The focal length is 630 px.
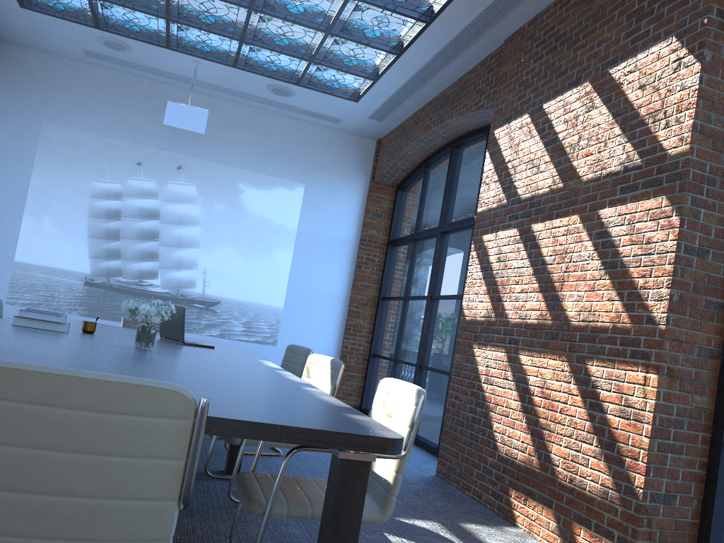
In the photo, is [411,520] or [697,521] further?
[411,520]

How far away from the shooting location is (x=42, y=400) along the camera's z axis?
1.30 meters

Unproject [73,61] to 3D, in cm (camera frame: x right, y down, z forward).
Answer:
(-373, -304, 810)

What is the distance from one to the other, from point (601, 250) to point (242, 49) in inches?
190

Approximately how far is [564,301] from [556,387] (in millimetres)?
570

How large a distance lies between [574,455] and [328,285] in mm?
5667

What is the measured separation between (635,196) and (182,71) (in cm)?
611

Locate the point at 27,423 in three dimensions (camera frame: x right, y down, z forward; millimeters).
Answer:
(-695, 265, 1301)

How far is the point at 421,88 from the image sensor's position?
7171mm

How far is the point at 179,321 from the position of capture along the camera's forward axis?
4.71 metres

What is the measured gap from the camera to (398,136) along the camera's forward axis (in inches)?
332

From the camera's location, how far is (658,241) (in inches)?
136

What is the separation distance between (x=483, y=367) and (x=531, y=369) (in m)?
0.69

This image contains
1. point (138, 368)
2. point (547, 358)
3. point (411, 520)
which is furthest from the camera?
point (547, 358)

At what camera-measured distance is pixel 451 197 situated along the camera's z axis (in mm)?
7504

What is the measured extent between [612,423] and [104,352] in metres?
2.75

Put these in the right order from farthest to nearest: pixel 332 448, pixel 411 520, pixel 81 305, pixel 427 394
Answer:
pixel 81 305
pixel 427 394
pixel 411 520
pixel 332 448

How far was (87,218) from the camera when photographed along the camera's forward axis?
8.13 m

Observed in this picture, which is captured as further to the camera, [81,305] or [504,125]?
[81,305]

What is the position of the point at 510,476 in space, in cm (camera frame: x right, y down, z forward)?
(104, 127, 441)

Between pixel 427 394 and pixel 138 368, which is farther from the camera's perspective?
pixel 427 394

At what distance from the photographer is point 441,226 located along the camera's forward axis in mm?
7464

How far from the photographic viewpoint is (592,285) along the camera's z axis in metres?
3.93
